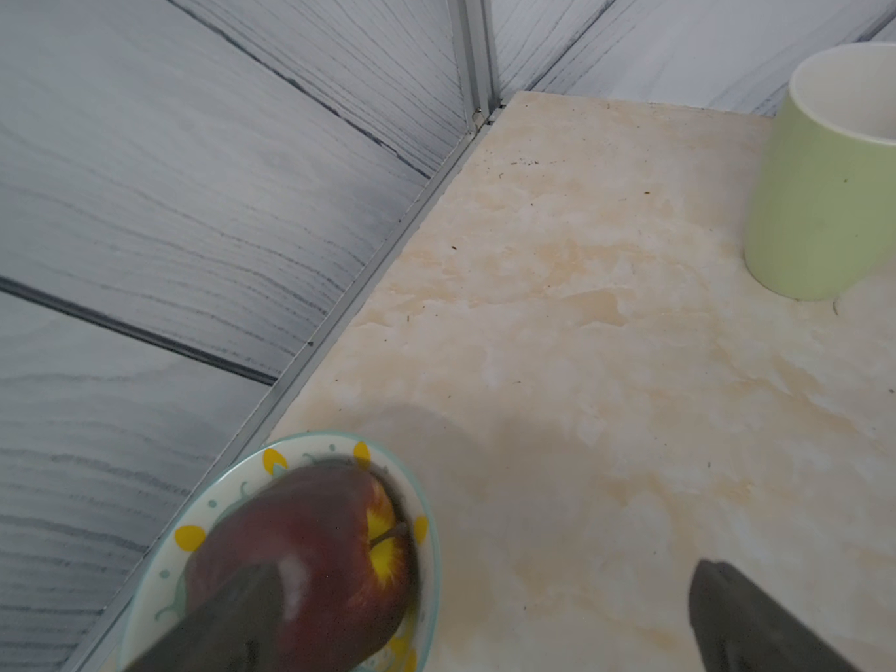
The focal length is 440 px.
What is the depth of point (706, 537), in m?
0.19
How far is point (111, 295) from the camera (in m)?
0.23
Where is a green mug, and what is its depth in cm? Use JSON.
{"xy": [891, 115], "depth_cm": 21.1}
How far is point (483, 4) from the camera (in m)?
0.39
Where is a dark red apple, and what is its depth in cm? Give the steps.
Position in the image: (320, 524)
Opposite edges: (249, 501), (368, 656)
Size in the image = sqrt((368 - 249)^2 + (656 - 501)^2) = 195 px
True size: about 6.3 cm
Distance from the camera = focal length * true size / size in the image = 440 * 6.3 / 195 = 14.2 cm
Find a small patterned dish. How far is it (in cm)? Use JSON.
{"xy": [389, 671], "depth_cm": 15.7}
